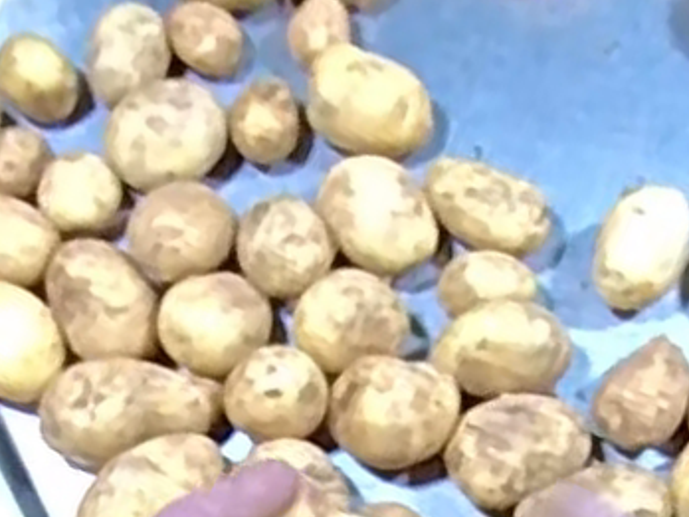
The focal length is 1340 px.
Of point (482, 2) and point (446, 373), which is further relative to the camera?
point (482, 2)

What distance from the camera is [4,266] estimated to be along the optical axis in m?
0.524

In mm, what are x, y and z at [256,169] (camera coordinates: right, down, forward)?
(-37, -37, 570)

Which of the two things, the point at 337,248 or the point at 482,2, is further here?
the point at 482,2

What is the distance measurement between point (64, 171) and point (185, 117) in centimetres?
5.3

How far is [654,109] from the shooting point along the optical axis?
22.50 inches

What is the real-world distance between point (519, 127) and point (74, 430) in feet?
0.748

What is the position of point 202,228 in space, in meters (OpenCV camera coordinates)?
(-0.054, -0.011, 0.514)

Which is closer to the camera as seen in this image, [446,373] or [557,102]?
[446,373]

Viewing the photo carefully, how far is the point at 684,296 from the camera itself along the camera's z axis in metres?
0.533

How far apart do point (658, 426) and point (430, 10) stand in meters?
0.226

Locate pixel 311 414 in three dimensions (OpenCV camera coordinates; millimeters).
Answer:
(-12, 57, 484)

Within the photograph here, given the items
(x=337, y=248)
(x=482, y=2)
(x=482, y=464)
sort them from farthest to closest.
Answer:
(x=482, y=2) > (x=337, y=248) > (x=482, y=464)

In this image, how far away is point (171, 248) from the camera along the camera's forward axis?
1.661ft

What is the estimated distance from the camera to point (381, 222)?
0.520 metres

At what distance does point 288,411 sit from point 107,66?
6.92 inches

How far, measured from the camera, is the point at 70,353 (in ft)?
1.665

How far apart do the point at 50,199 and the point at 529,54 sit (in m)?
0.215

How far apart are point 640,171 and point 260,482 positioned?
24.7 centimetres

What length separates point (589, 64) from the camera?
1.931 feet

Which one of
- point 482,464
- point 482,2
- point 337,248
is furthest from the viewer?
point 482,2

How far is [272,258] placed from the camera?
50.7 cm

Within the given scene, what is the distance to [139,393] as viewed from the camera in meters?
0.487
